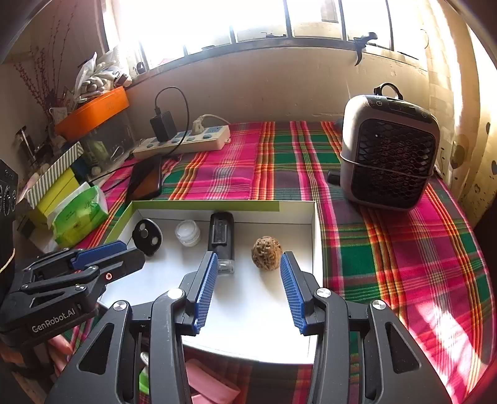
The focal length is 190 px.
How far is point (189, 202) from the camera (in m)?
0.21
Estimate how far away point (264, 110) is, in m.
0.46
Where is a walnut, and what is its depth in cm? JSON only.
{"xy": [266, 250], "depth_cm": 16.1}
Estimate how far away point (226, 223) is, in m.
0.20
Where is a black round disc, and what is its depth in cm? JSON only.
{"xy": [147, 236], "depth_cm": 20.4}
